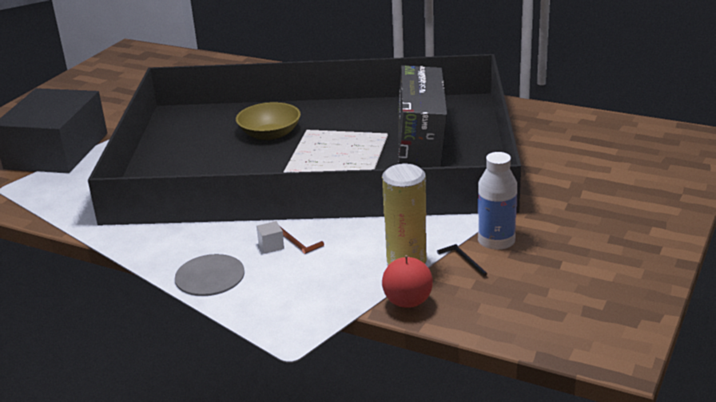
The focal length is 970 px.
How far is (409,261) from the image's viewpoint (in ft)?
3.853

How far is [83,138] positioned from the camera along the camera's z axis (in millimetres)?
1571

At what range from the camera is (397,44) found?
2.890 meters

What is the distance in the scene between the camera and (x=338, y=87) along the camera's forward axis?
170.5 centimetres

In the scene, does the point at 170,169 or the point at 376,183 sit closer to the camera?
the point at 376,183

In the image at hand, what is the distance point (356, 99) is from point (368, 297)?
22.98 inches

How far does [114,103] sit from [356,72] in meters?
0.446

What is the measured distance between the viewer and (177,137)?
1619 millimetres

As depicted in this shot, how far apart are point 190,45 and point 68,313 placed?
80.7 centimetres

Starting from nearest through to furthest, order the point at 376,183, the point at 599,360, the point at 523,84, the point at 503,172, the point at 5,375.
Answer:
the point at 599,360, the point at 503,172, the point at 376,183, the point at 5,375, the point at 523,84

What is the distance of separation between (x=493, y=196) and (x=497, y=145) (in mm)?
297

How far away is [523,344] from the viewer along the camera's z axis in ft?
3.677

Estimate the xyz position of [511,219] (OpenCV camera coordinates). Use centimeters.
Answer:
(20.0, 2.5, 127.5)

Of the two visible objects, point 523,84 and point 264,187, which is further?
point 523,84

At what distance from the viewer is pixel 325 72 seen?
1691 millimetres

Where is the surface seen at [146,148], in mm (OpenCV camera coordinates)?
(-345, -85, 1589)

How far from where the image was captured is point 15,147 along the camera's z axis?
5.023ft
